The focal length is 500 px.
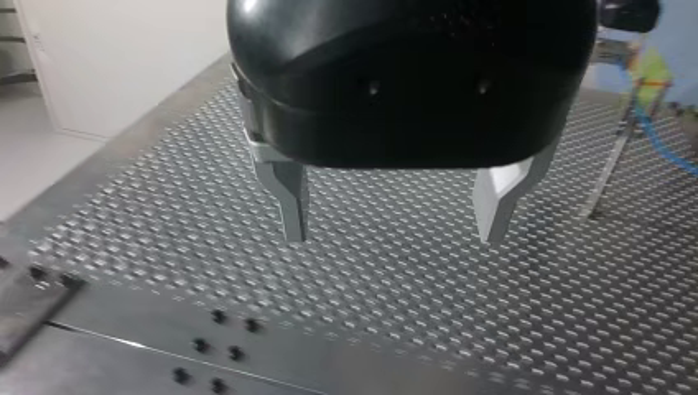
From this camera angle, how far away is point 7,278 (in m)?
0.44

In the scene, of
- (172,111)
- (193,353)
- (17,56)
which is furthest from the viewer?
(17,56)

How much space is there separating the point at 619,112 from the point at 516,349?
0.58 m

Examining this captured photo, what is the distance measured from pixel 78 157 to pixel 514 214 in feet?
5.74

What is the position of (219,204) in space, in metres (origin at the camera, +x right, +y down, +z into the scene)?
(-0.148, -0.009, 0.550)

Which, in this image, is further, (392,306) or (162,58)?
(162,58)

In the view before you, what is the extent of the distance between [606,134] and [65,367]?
0.75 metres

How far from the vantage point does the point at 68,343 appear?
394 mm

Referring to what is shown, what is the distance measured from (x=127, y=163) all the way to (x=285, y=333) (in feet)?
1.05

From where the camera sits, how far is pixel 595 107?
33.04 inches

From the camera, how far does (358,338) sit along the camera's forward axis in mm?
421

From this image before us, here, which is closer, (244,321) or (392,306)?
(244,321)

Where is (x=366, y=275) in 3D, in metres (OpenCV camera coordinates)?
(0.011, 0.060, 0.481)

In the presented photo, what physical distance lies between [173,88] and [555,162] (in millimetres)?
1379

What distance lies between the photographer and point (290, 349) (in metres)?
0.41

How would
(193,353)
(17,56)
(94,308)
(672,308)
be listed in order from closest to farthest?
(193,353), (94,308), (672,308), (17,56)

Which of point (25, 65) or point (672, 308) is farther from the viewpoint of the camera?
point (25, 65)

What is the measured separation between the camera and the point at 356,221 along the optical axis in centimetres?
54.6

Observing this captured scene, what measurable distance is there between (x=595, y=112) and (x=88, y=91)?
1.66 meters

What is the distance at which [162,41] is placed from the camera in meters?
1.59

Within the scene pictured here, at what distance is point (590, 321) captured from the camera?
460mm

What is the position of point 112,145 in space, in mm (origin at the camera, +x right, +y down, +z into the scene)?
(-301, -84, 626)

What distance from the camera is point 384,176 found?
24.39 inches
